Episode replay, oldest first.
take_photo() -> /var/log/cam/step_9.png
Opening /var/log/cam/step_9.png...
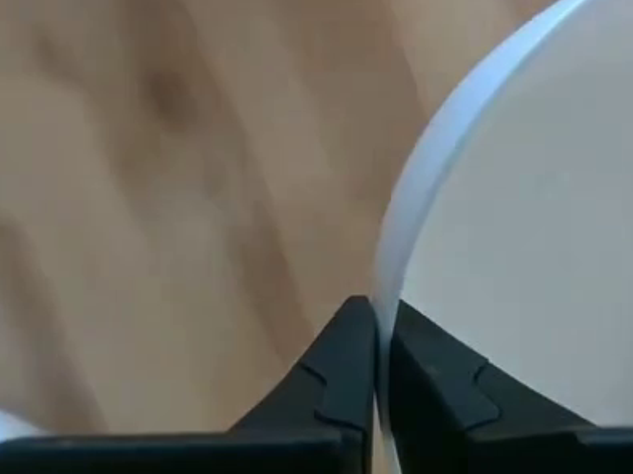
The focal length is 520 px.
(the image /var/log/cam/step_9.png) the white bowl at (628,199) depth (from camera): 0.130 m.
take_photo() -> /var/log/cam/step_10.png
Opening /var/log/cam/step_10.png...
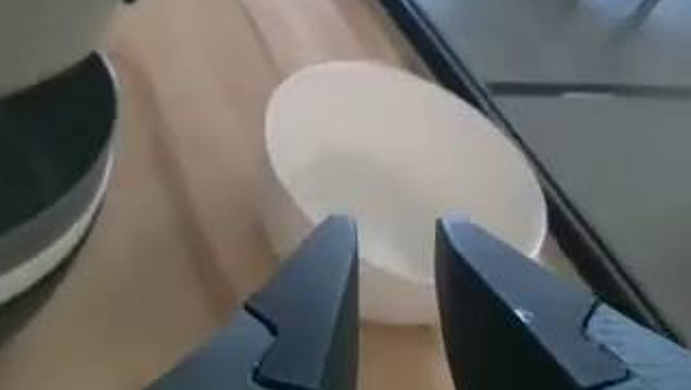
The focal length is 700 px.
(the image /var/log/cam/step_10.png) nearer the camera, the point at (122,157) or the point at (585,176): The point at (122,157).
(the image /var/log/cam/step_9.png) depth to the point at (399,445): 0.091 m.
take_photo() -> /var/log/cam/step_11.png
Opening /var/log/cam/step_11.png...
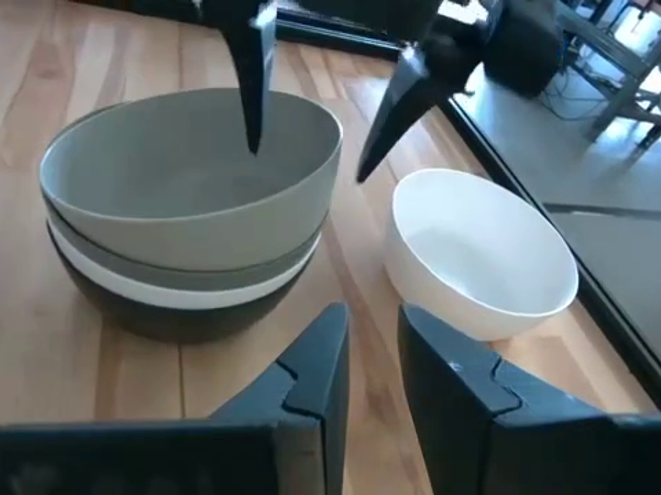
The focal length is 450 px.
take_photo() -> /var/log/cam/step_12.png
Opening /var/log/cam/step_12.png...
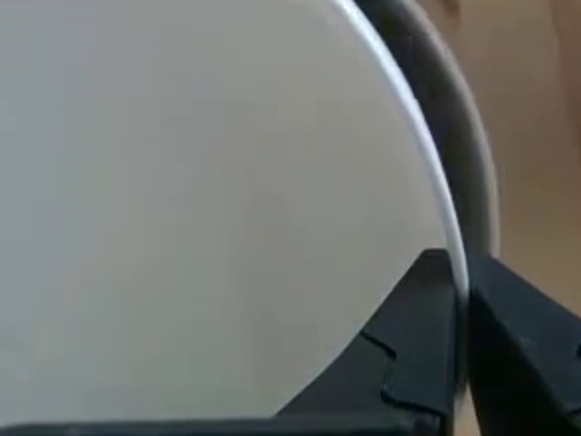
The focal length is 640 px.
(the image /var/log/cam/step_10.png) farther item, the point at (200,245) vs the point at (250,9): The point at (250,9).
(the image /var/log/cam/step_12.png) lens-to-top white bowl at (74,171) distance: 0.145 m.
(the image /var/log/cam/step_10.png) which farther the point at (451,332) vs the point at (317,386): The point at (451,332).
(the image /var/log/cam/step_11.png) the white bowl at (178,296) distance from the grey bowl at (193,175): 0.125 m.
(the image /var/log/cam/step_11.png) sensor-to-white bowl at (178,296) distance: 0.209 m.
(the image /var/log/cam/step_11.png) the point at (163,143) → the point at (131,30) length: 0.346 m.
